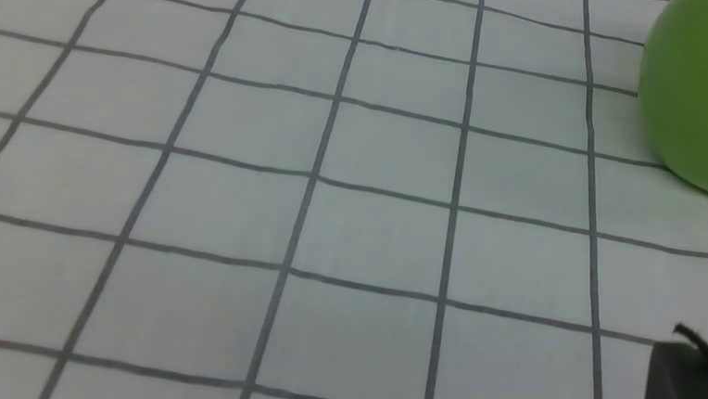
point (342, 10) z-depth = 33.9 centimetres
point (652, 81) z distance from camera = 27.9 centimetres
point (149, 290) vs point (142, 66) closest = Point (149, 290)
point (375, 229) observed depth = 26.4 centimetres
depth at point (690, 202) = 28.8 centimetres
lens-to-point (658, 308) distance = 25.5 centimetres
